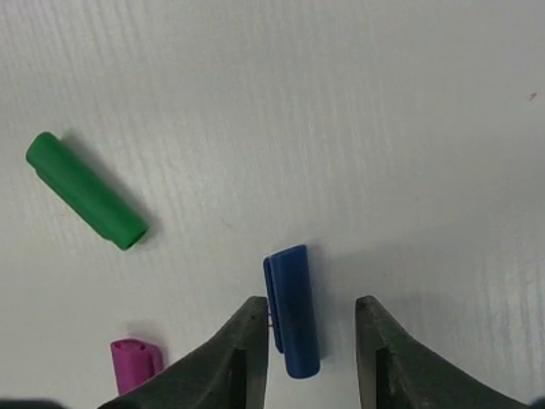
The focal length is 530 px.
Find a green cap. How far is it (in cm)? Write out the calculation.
Location: (68, 176)
Opposite edges: (33, 142), (135, 240)
Apparent size = sqrt((135 - 33)^2 + (240 - 142)^2) = 141 px
Physical size: about 4.2 cm
Depth = focal length * physical size / apparent size = 530 * 4.2 / 141 = 15.8 cm
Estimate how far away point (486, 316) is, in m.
0.162
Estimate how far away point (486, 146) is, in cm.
15.0
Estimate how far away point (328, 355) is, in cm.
17.2
